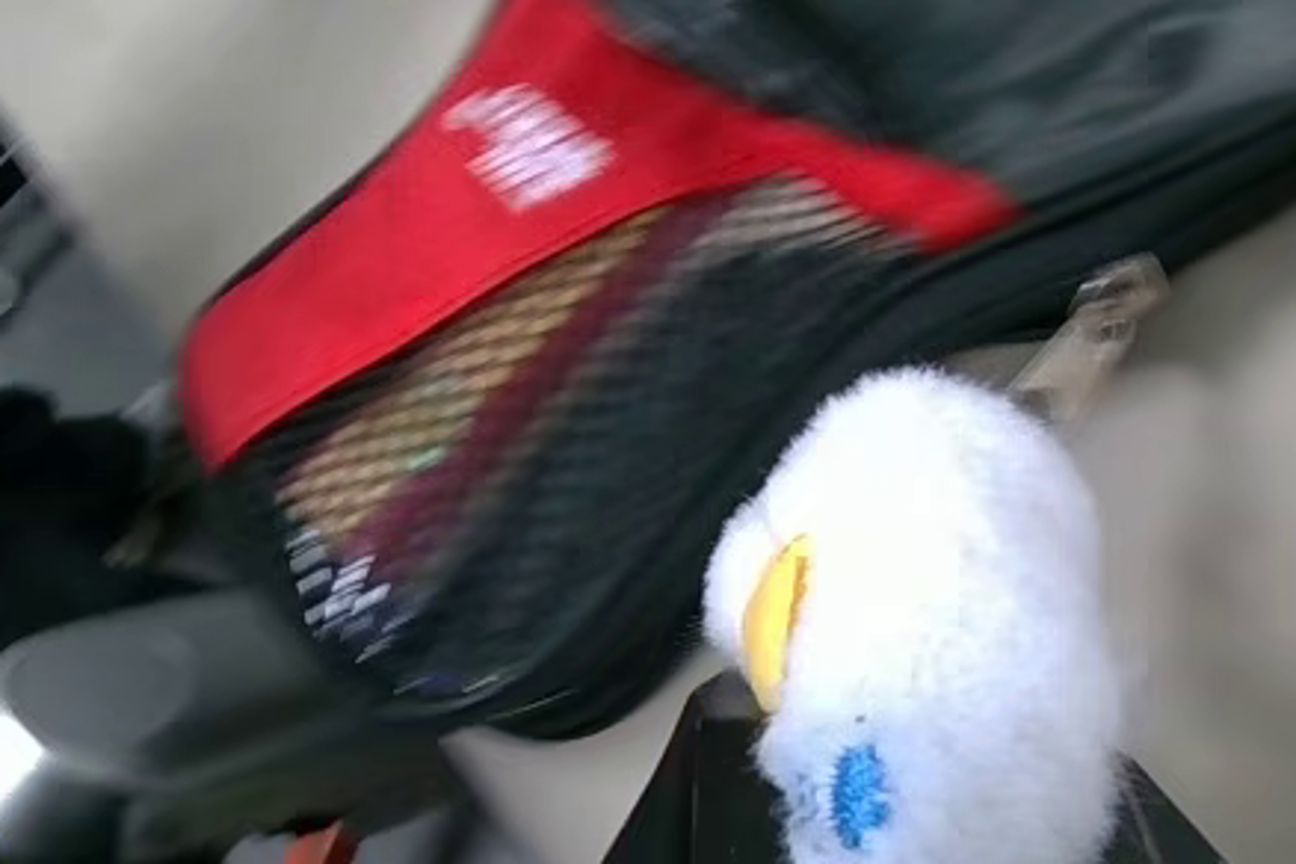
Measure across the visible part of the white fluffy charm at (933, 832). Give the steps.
Physical span ≈ 2.0 cm
Edges: (788, 853), (1117, 807)
Span in pixels = √((1117 - 788)² + (853 - 807)²) = 332 px
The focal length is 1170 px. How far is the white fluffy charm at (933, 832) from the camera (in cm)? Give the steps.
Distance = focal length × physical span / span in pixels = 1170 × 2.0 / 332 = 7.0 cm
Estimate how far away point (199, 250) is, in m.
0.269
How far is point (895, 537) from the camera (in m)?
0.071
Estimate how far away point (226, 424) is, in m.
0.215
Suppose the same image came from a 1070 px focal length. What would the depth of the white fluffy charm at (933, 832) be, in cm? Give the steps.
Distance = focal length × physical span / span in pixels = 1070 × 2.0 / 332 = 6.4 cm
